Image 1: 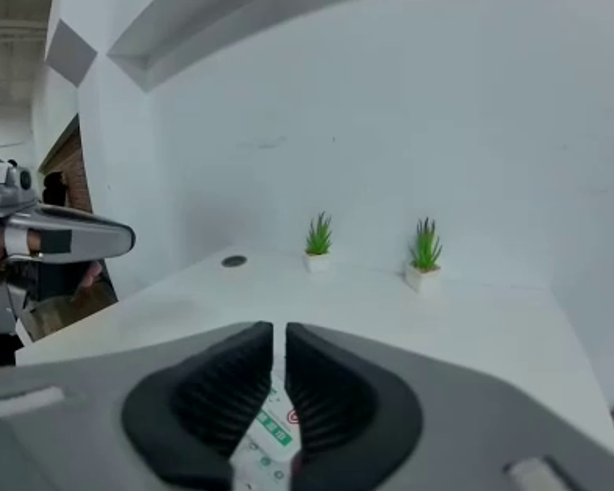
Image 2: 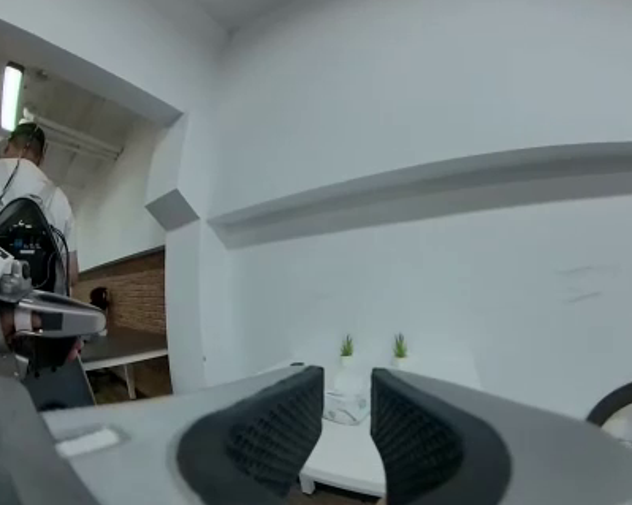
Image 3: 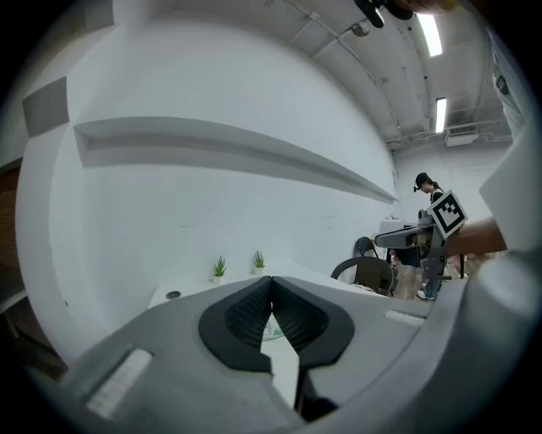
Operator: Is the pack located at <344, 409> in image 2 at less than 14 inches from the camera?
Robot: no
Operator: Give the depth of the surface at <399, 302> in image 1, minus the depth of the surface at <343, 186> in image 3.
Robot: -32.5 inches
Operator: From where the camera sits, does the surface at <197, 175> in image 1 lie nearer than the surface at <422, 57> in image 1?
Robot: no
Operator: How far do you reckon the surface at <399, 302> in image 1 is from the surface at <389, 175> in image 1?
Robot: approx. 9.4 inches
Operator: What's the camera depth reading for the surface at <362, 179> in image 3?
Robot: approx. 51.1 inches
